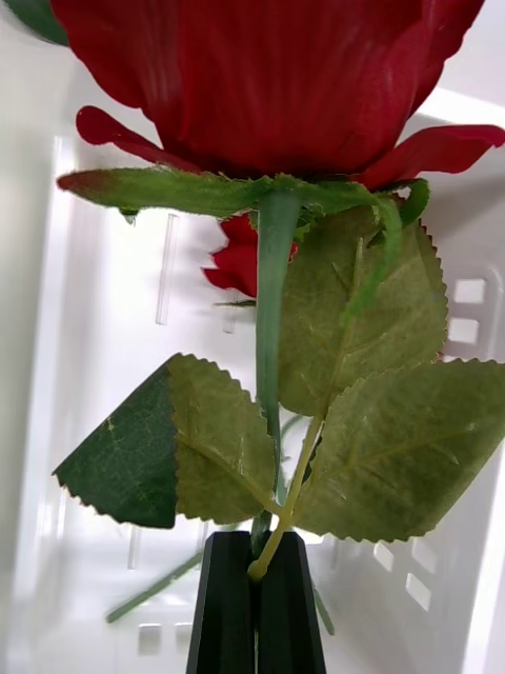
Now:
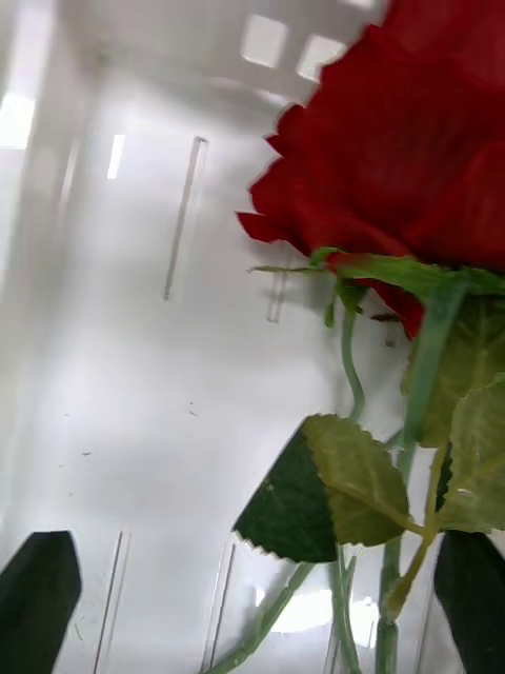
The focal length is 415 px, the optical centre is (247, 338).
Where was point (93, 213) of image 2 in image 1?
[106, 275]
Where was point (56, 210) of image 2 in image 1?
[83, 277]
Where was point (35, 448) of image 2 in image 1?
[83, 426]
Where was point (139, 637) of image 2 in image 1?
[156, 537]
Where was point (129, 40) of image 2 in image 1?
[121, 160]
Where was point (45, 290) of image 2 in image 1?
[81, 328]
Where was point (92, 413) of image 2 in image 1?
[116, 403]
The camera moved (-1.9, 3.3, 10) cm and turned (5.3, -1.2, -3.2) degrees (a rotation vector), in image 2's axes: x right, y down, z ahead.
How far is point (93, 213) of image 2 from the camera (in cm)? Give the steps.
In image 1: (106, 275)
Lens distortion: small
Without the rotation = (106, 275) rotated by (-5.3, 1.2, 3.2) degrees = (120, 307)
Disparity in y = 307 − 213 = 94 px
Pixels from centre = 307 − 338 = -31 px
Depth = (focal length × move down − pixels from centre × move ahead) ÷ disparity = (415 × 3.3 − (-31) × 10) ÷ 94 = (1369.5 − (-310)) ÷ 94 = 1679.5 ÷ 94 = 17.9 cm
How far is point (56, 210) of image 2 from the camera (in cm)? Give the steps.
In image 1: (83, 277)
Lens distortion: small
Without the rotation = (83, 277) rotated by (-5.3, 1.2, 3.2) degrees = (97, 307)
Disparity in y = 307 − 210 = 97 px
Pixels from centre = 307 − 338 = -31 px
Depth = (focal length × move down − pixels from centre × move ahead) ÷ disparity = (415 × 3.3 − (-31) × 10) ÷ 97 = (1369.5 − (-310)) ÷ 97 = 1679.5 ÷ 97 = 17.3 cm
